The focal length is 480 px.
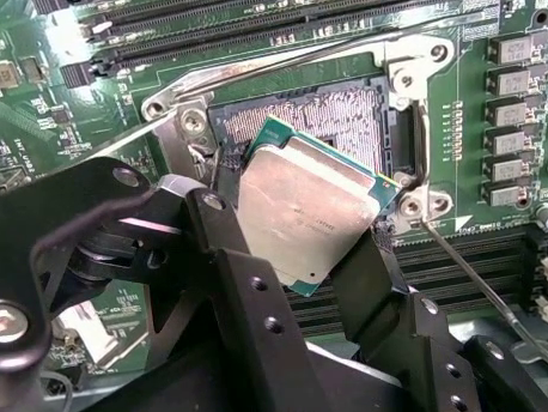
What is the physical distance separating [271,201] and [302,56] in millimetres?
42

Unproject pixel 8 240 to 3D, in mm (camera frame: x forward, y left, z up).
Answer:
(77, 44, -6)

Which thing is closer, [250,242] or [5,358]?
[5,358]

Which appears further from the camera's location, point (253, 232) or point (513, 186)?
point (513, 186)

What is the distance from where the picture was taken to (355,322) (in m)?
0.13

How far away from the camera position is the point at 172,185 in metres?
0.13

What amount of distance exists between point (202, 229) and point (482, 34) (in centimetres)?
11.1

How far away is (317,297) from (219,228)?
10.0cm

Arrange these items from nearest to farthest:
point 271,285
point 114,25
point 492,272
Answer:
point 271,285 → point 114,25 → point 492,272

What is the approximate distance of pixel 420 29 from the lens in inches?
5.93

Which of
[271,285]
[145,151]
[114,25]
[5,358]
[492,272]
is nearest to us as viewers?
[5,358]

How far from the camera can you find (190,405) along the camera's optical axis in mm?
69

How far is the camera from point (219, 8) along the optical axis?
5.69 inches

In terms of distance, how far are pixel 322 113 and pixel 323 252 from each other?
0.05m

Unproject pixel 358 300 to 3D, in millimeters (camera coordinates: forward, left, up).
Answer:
(139, -25, -28)

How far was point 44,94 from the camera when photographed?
0.16 metres

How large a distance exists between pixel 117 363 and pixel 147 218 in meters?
0.13

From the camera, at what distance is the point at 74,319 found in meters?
0.13

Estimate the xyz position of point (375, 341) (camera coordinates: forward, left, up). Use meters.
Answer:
(0.122, -0.026, -0.035)

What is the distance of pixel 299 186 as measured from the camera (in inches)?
5.56

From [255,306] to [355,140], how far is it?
0.09 m

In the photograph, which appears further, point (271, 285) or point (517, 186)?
point (517, 186)

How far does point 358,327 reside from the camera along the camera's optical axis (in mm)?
132
